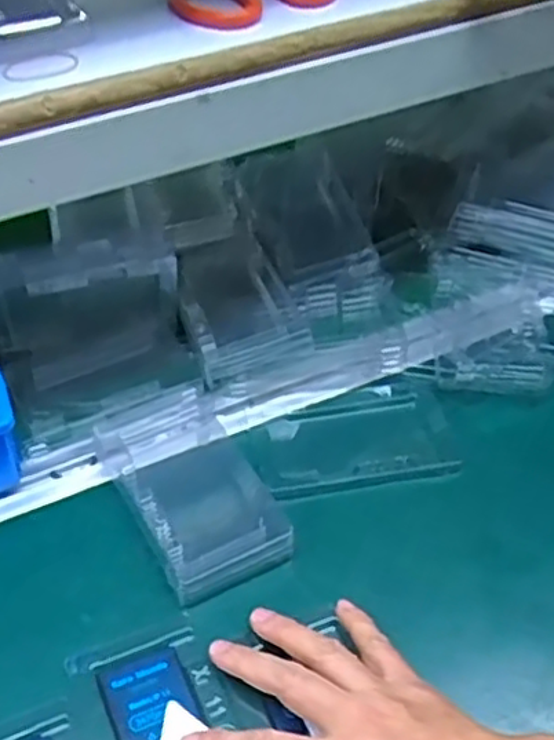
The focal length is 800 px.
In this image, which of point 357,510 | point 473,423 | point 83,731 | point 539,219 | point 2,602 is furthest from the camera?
point 539,219

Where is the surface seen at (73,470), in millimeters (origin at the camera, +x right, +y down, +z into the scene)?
(-132, 65, 508)

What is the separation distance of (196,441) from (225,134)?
0.190m

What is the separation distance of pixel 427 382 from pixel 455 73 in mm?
192

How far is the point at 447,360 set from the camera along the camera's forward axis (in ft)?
1.900

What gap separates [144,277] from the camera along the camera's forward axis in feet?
1.758

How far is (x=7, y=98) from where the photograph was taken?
0.374 m

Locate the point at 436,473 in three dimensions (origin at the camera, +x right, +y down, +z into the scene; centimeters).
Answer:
(10.0, 6.6, 50.7)

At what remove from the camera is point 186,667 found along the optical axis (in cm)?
40.6

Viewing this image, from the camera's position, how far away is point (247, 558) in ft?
1.466

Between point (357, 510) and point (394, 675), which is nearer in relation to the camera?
point (394, 675)

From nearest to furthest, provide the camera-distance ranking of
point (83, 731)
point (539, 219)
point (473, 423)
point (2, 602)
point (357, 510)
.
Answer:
point (83, 731) < point (2, 602) < point (357, 510) < point (473, 423) < point (539, 219)

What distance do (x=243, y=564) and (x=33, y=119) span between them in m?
0.254

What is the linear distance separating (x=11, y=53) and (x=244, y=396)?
255 mm

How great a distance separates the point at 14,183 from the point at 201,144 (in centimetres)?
9.9

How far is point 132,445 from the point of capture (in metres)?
0.506

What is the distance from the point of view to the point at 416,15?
1.486ft

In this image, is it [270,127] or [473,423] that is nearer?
[270,127]

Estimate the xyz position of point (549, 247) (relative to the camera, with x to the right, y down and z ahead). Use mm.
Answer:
(205, -91, 638)

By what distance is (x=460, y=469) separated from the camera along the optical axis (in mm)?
510

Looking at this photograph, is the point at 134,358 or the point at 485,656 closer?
the point at 485,656

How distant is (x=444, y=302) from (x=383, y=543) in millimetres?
224

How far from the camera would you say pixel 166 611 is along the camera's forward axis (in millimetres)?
433
